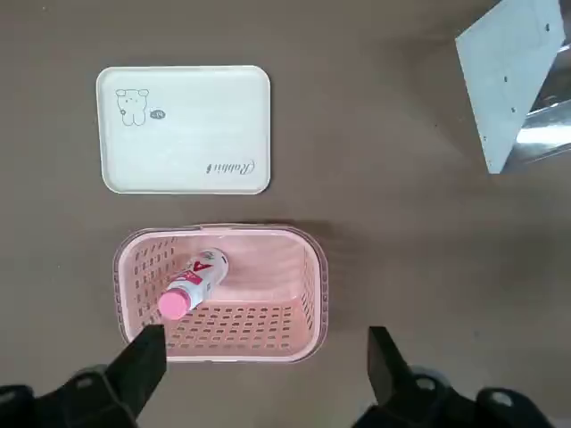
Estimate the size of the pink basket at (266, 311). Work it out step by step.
Actual size ~ 30.0 cm
Edge pixels: (115, 293), (327, 293)
Size in pixels = 327 - 115 = 212 px
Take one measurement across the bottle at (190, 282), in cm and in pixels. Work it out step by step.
Actual size ~ 5.4 cm
Edge pixels: (179, 273), (207, 297)
Size in pixels = sqrt((207 - 179)**2 + (297 - 273)**2) = 37 px
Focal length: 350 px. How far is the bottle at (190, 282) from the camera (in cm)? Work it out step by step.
Depth = focal length * actual size / size in pixels = 350 * 5.4 / 37 = 51.1 cm
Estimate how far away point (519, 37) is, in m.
0.436
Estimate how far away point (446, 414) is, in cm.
8.9
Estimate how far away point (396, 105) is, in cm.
59.9
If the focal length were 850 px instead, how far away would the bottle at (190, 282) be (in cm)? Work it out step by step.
Depth = focal length * actual size / size in pixels = 850 * 5.4 / 37 = 124.1 cm
